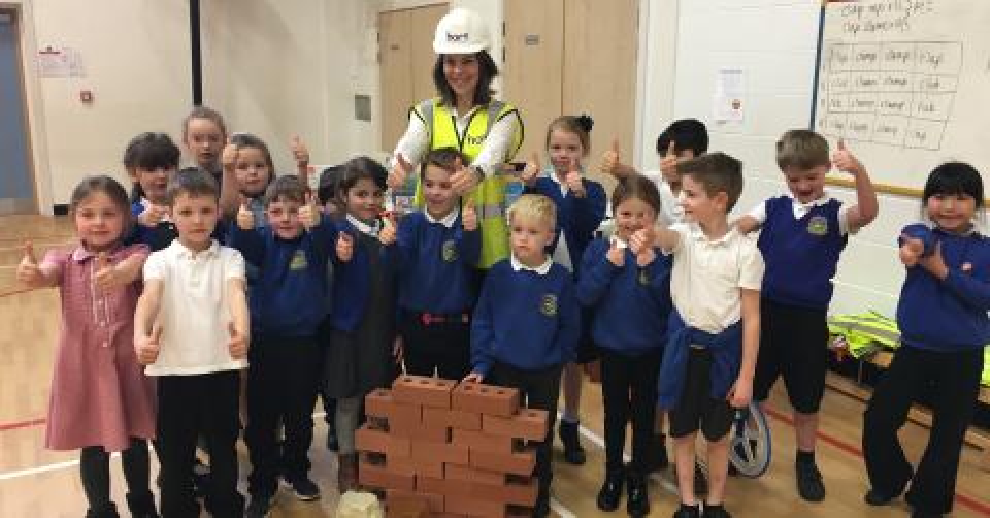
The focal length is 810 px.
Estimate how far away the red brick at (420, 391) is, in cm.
270.1
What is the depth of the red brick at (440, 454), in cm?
273.4
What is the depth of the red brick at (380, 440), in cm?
277.9
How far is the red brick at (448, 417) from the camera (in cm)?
269.3
